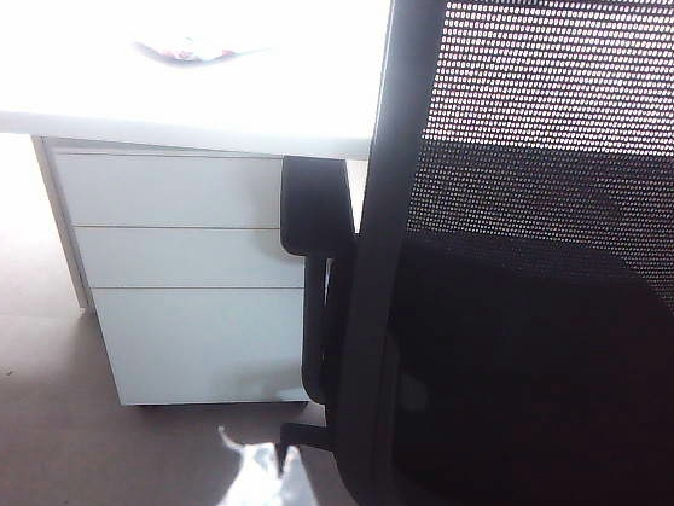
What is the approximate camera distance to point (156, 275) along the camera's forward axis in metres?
0.95

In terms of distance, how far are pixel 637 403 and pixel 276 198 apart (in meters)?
0.56

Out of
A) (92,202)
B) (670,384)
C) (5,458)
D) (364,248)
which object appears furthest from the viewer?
(5,458)

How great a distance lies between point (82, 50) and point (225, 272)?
1.382 feet

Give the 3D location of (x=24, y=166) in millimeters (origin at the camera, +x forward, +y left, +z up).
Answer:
(1912, 1092, 305)

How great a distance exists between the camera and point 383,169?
0.41 meters

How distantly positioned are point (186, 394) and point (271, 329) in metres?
0.26

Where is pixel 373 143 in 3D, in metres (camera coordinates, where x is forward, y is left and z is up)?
(0.399, -0.027, 0.080)

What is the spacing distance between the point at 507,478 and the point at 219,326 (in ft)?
2.00

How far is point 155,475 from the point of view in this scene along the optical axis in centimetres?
105.5

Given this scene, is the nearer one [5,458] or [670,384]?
[670,384]

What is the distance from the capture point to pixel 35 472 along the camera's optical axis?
3.399ft

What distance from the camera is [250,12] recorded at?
747mm

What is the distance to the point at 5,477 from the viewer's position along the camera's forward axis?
3.363ft

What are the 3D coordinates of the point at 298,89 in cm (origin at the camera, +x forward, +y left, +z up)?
(59.1, 4.1, 17.6)

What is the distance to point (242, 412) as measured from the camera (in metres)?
1.18

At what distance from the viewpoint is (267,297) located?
1000 millimetres

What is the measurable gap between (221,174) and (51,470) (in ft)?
2.23

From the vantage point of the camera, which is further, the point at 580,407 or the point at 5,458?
the point at 5,458

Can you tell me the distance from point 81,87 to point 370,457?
1.594 feet

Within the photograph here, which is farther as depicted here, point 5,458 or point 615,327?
point 5,458

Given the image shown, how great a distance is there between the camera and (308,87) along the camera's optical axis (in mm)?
599

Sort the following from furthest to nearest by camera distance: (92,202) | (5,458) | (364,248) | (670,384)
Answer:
1. (5,458)
2. (92,202)
3. (670,384)
4. (364,248)
